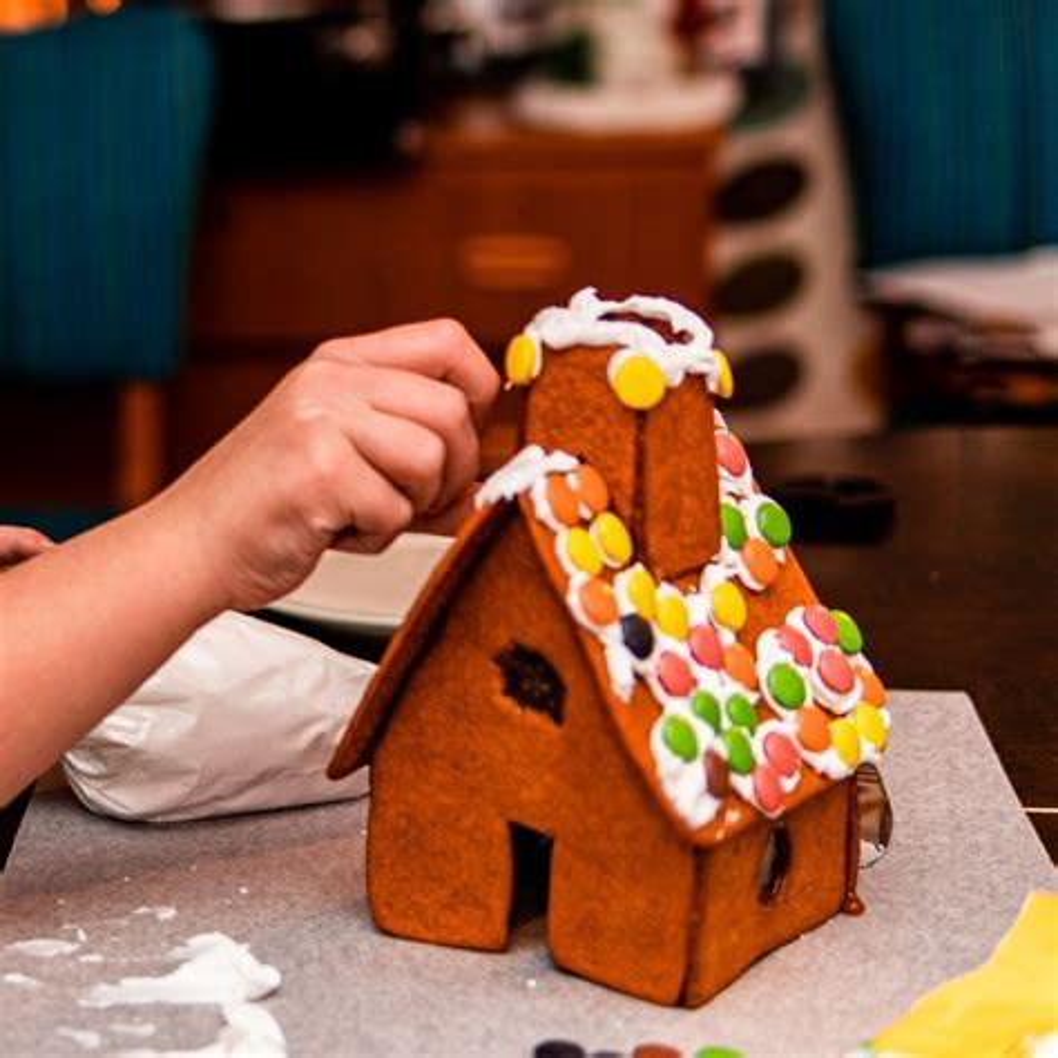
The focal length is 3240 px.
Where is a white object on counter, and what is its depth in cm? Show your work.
Pixel: (224, 728)
Opposite edges: (70, 784), (373, 670)
Apparent size = √((373 − 70)² + (784 − 670)²) = 324 px
Physical size ≈ 11.2 cm
Depth = focal length × physical size / apparent size = 3240 × 11.2 / 324 = 112.0 cm
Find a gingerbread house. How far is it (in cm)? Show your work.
Pixel: (619, 686)
Opposite edges: (619, 987), (632, 297)
Apparent size = √((632 − 619)² + (987 − 297)²) = 690 px
Physical size ≈ 20.8 cm
Depth = focal length × physical size / apparent size = 3240 × 20.8 / 690 = 97.7 cm
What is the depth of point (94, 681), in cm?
101.2
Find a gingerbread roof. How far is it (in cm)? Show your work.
Pixel: (679, 639)
Opposite edges: (478, 514), (871, 760)
Apparent size = √((871 − 478)² + (760 − 514)²) = 464 px
Physical size ≈ 13.8 cm
Depth = focal length × physical size / apparent size = 3240 × 13.8 / 464 = 96.4 cm
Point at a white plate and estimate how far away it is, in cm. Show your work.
Pixel: (367, 585)
Opposite edges: (277, 612), (449, 545)
Apparent size = √((449 − 277)² + (612 − 545)²) = 185 px
Physical size ≈ 7.7 cm
Depth = focal length × physical size / apparent size = 3240 × 7.7 / 185 = 134.9 cm
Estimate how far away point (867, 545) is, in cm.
148.9
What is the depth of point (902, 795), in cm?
112.7
